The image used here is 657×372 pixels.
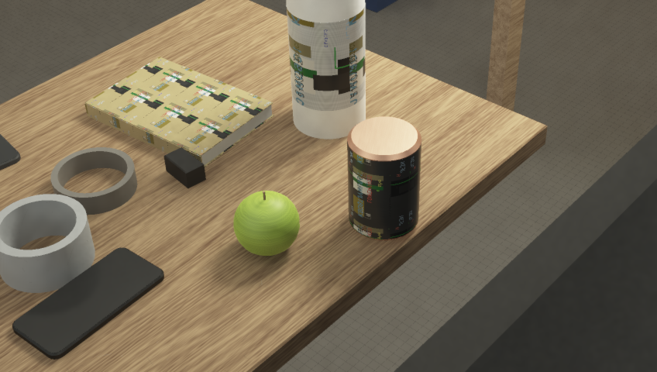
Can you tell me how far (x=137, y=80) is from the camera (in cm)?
124.2

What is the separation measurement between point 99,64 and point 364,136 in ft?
1.605

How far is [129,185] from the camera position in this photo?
3.546 feet

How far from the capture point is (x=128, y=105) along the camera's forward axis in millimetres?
1199

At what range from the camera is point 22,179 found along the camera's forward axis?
1121 mm

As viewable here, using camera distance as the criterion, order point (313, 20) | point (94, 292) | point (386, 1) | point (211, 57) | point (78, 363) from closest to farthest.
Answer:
1. point (78, 363)
2. point (94, 292)
3. point (313, 20)
4. point (211, 57)
5. point (386, 1)

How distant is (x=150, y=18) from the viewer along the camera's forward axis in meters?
3.273

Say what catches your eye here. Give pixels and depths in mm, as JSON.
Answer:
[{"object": "block", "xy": [184, 167], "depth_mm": 1091}]

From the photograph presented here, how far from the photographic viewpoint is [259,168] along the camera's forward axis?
1.125 m

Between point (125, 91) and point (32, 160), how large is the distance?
0.149 meters

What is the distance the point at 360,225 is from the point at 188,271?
0.181 m

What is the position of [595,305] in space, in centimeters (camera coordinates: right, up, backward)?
(12.4, -5.5, -45.8)

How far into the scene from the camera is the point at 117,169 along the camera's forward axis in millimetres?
1129

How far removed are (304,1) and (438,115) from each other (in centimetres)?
23.9

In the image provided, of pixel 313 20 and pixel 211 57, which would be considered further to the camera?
pixel 211 57

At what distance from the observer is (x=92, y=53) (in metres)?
3.110

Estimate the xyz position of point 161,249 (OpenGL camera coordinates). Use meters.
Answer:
(-0.173, -0.065, -1.022)

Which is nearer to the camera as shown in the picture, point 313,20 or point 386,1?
point 313,20
